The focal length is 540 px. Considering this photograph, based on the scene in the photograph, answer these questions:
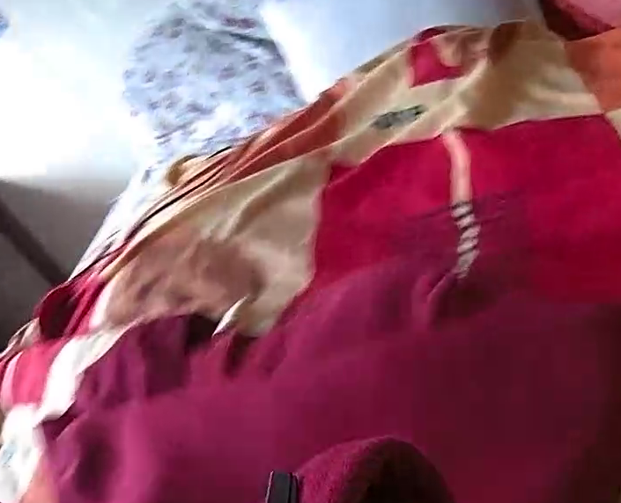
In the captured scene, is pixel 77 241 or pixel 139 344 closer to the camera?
pixel 139 344

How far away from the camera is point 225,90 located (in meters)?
0.934

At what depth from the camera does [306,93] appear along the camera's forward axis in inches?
32.43

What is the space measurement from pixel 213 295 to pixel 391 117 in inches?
9.06

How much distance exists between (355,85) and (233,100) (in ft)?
1.428

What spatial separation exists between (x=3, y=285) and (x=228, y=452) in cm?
208.8

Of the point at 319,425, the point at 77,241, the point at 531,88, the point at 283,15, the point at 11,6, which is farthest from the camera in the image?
the point at 77,241

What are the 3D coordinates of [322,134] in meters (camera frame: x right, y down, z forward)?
(0.012, -0.116, 0.526)

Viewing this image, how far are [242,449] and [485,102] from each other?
1.087ft

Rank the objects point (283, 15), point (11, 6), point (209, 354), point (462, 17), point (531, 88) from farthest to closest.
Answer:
point (11, 6), point (283, 15), point (462, 17), point (531, 88), point (209, 354)

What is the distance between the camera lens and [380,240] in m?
0.422

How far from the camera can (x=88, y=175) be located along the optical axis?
1.611m

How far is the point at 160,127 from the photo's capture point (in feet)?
3.398

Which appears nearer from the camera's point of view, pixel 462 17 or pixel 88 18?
pixel 462 17

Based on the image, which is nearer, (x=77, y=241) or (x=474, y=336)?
(x=474, y=336)

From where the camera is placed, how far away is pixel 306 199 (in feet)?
1.581

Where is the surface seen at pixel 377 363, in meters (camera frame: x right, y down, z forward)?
(0.030, 0.049, 0.234)

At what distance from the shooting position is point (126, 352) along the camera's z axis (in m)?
0.372

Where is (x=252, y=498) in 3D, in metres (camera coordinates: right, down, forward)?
(-0.029, 0.121, 0.246)

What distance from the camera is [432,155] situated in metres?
0.427

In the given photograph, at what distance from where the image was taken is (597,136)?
345 mm

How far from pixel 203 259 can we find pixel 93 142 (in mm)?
1222

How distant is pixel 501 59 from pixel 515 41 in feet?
0.147
